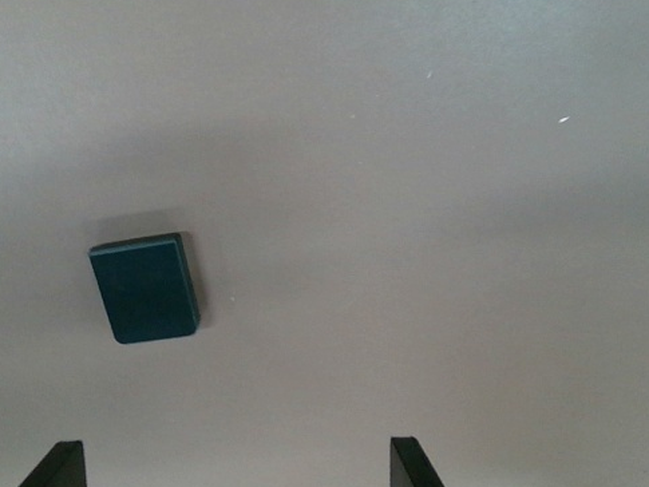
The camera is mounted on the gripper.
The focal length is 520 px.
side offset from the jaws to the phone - Left 86 millimetres.
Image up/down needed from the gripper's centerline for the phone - Up.
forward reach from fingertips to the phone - 244 millimetres.
